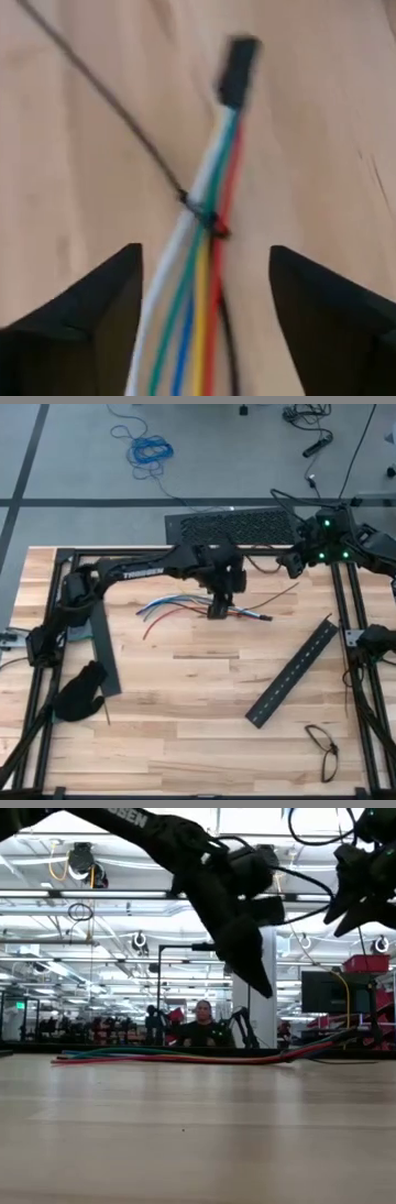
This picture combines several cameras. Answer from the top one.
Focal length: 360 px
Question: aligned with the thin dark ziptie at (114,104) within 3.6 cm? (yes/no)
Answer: no

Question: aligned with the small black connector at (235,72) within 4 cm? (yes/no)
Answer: no

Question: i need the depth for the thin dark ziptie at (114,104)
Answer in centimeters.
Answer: Roughly 22.9 cm.

